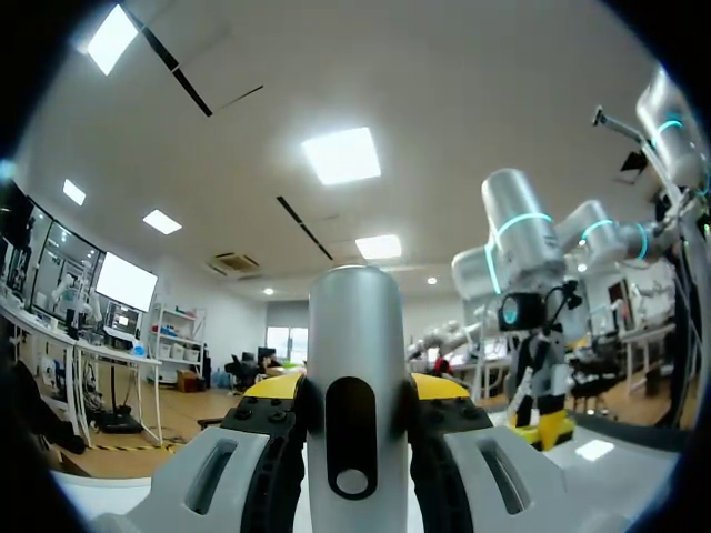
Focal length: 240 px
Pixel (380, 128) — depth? Approx. 169.8 centimetres.
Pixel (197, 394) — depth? Approx. 298.8 centimetres.
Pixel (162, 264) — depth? Approx. 346.2 centimetres.
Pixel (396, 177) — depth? Approx. 225.7 centimetres.
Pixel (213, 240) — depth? Approx. 326.5 centimetres.
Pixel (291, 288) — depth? Approx. 504.7 centimetres.
